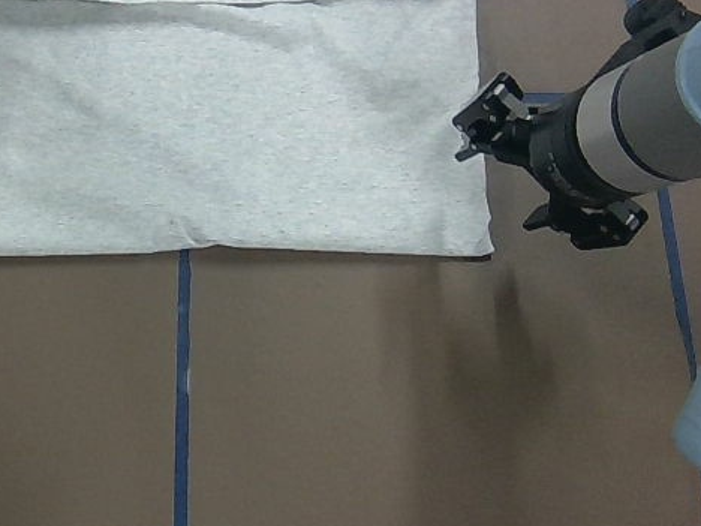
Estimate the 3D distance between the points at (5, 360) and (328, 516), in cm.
27.4
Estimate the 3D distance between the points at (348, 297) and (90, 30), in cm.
32.4
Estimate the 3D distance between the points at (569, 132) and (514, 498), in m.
0.300
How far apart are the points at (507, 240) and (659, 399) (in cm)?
16.8
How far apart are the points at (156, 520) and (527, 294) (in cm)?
34.3
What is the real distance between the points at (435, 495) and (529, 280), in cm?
19.1
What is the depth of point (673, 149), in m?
0.553
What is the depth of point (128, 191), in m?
0.849
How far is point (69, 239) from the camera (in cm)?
83.8
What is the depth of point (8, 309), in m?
0.829
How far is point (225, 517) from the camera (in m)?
0.772
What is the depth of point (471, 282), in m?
0.847
